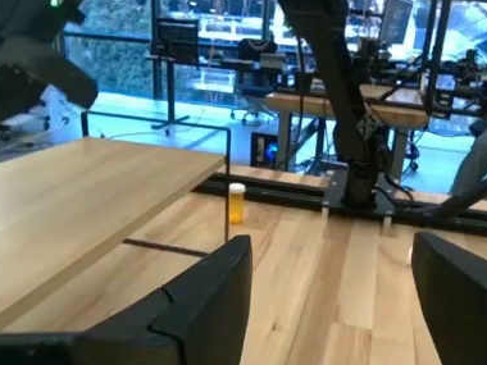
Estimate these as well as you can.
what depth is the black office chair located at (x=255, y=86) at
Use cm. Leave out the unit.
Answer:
418.9
